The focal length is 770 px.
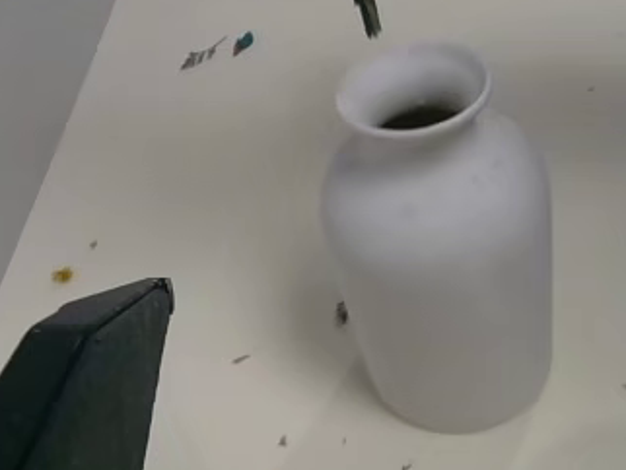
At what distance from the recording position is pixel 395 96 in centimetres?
23.9

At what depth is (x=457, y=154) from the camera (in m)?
0.226

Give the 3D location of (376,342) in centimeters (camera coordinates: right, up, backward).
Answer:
(2.2, -3.8, -26.6)

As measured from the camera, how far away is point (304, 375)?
0.313 metres

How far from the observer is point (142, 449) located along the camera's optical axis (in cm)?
9.3

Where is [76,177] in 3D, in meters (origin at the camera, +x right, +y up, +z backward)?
(-0.134, 0.033, -0.445)

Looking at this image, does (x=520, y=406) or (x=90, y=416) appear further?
(x=520, y=406)

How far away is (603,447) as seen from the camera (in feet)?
0.860

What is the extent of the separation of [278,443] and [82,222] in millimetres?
185

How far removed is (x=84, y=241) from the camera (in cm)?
40.5

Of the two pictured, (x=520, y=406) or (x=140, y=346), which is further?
(x=520, y=406)

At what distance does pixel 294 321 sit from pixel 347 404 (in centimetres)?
4.9

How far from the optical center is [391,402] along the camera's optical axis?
286mm

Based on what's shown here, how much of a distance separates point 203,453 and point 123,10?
38.7 cm

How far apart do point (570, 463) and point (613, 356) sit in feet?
0.156

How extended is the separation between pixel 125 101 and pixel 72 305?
1.374ft

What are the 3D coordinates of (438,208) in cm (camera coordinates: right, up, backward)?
(3.8, 0.8, -22.8)

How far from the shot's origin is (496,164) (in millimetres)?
233

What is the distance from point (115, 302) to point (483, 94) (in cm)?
14.8

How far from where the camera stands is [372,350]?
0.273 m
